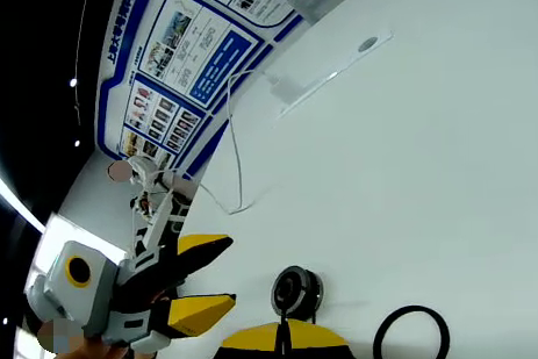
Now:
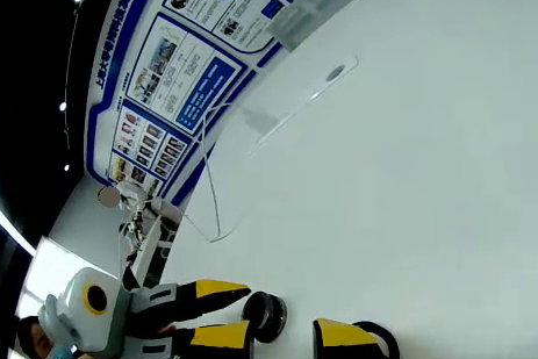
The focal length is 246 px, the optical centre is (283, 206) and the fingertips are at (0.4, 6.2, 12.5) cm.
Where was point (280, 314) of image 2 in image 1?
[317, 290]
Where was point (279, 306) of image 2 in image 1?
[315, 282]
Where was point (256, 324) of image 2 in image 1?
[288, 306]
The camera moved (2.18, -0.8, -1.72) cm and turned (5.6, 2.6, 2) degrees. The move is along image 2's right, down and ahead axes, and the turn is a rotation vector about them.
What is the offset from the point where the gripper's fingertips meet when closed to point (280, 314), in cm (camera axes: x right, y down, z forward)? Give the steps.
Same point in image 1: (317, 290)
Lens distortion: small
Without the rotation = (317, 290) rotated by (-5.6, -2.6, -2) degrees = (310, 316)
Parallax in x = 310 − 280 = 30 px
Pixels from centre = 310 − 283 = 27 px
Depth = (focal length × move right − pixels from centre × move ahead) ÷ parallax = (246 × 2.18 − 27 × (-1.72)) ÷ 30 = (536.28 − (-46.44)) ÷ 30 = 582.72 ÷ 30 = 19.4 cm
Right of the camera ≈ -0.2 cm
Down from the camera ≈ 9.1 cm
From the fingertips = (right, down, depth) − fingertips = (-0.2, 9.1, 19.4) − (0.4, 6.2, 12.5) = (-0.6, 2.9, 6.9) cm
Would closing now pinch that exact spot? no
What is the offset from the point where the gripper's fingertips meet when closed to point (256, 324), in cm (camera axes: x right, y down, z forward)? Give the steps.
Same point in image 1: (288, 306)
Lens distortion: too large to triangulate
Depth ≈ 18.1 cm
Right of the camera ≈ -2.2 cm
Down from the camera ≈ 9.5 cm
From the fingertips = (right, down, depth) − fingertips = (-2.2, 9.5, 18.1) − (0.4, 6.2, 12.5) = (-2.6, 3.3, 5.6) cm
Would closing now pinch that exact spot? no
